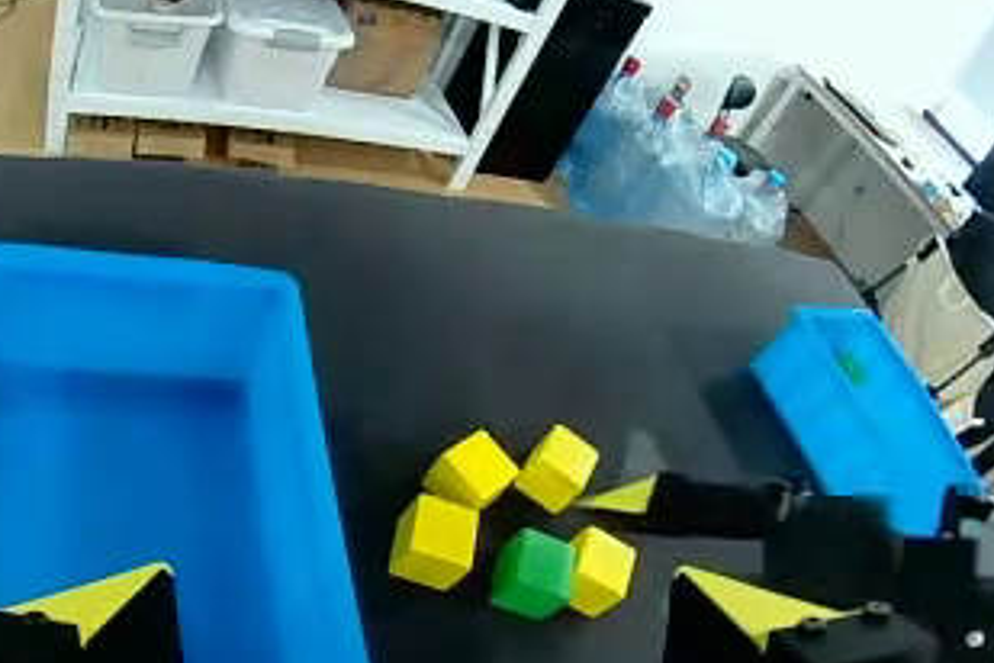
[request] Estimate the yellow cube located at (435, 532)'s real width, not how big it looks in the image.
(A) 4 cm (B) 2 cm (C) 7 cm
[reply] A
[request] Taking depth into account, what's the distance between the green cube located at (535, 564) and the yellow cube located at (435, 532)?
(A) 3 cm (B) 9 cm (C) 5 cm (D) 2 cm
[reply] C
